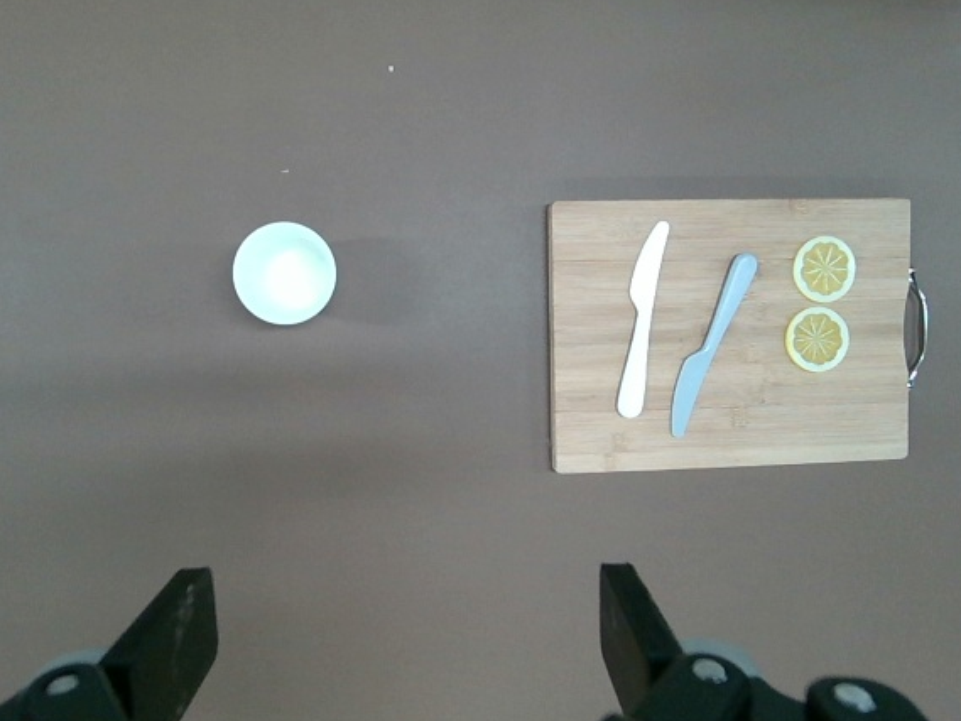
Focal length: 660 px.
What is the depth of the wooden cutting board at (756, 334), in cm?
60.9
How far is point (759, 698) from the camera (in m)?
0.101
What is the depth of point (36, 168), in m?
0.550
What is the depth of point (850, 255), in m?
0.583
